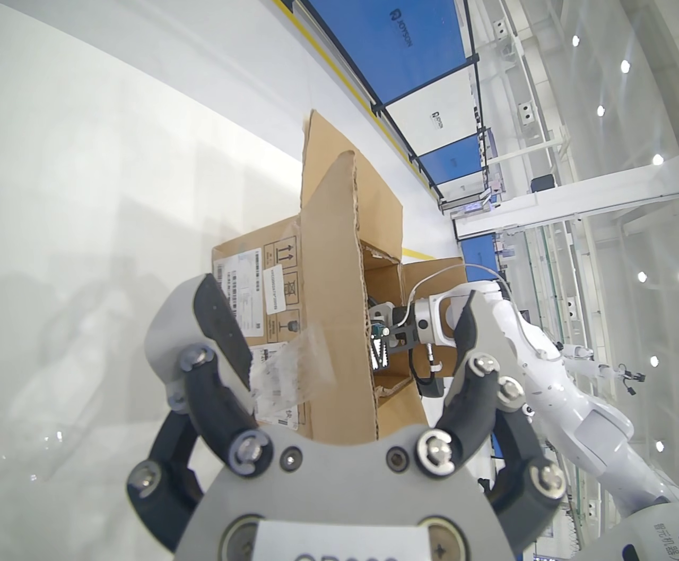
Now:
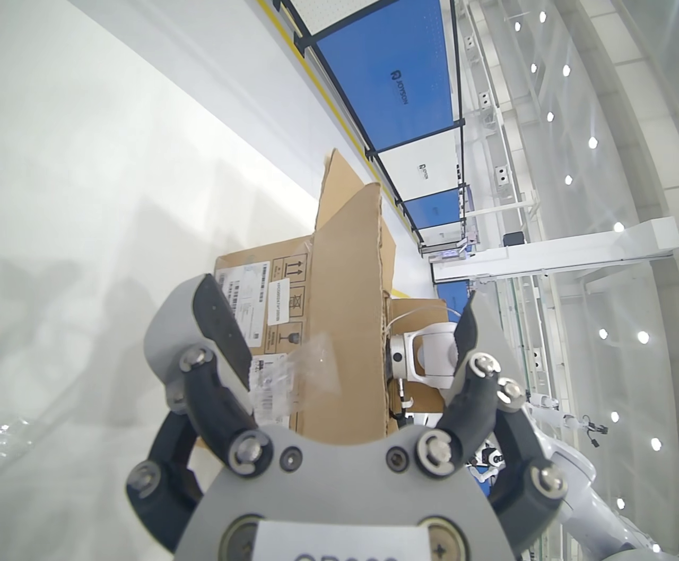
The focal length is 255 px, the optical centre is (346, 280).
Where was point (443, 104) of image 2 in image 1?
[452, 40]
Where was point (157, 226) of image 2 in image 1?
[145, 224]
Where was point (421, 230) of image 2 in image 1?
[440, 185]
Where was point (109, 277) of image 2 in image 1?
[106, 281]
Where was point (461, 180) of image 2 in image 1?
[481, 124]
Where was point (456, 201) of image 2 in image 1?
[477, 148]
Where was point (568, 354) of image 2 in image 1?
[605, 301]
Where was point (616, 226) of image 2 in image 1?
[655, 158]
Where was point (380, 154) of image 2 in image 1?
[387, 107]
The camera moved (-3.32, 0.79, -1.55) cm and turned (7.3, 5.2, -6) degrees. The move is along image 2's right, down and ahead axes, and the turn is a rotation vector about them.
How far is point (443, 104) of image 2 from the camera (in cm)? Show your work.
In image 1: (452, 40)
Lens distortion: too large to triangulate
Depth by eye ≈ 241.8 cm
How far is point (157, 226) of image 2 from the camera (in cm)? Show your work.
In image 1: (145, 224)
Lens distortion: too large to triangulate
Depth by eye ≈ 28.5 cm
